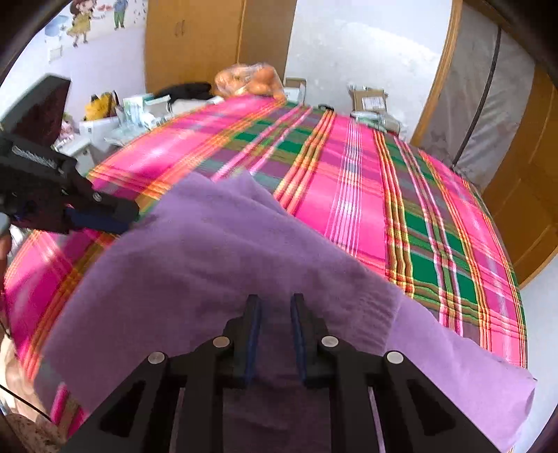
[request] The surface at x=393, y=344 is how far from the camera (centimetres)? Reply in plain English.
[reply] Approximately 10.8 centimetres.
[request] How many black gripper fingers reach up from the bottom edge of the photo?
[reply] There are two black gripper fingers at the bottom edge.
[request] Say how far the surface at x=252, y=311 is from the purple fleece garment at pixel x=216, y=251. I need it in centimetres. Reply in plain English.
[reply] Around 6.1 centimetres.
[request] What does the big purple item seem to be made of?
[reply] Soft fabric
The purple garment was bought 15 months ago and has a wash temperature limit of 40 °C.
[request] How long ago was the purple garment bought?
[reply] 15 months ago
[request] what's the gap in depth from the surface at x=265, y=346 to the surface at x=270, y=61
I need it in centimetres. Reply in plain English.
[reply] Around 82.5 centimetres deeper.
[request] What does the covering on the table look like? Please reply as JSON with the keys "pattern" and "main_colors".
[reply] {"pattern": "striped", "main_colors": ["pink", "green"]}
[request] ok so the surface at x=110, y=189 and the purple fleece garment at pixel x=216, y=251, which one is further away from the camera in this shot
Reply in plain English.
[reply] The surface at x=110, y=189 is further away.
